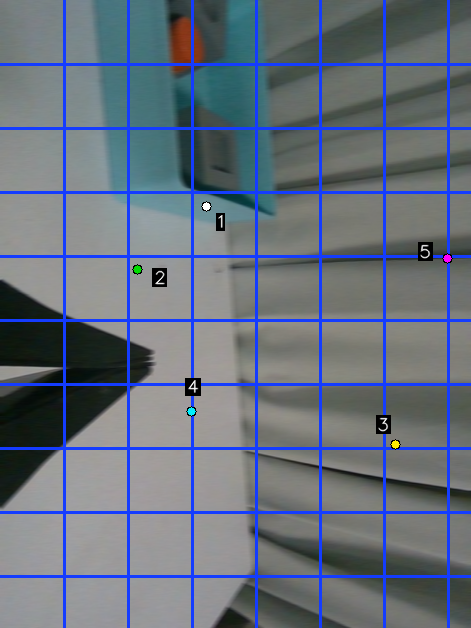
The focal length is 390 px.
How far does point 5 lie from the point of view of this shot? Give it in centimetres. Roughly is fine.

50

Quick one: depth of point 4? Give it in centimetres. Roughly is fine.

57

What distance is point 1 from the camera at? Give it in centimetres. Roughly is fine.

48

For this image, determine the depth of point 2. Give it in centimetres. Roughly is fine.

49

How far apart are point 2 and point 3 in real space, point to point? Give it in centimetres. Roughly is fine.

42

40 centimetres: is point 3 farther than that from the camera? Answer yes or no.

Yes

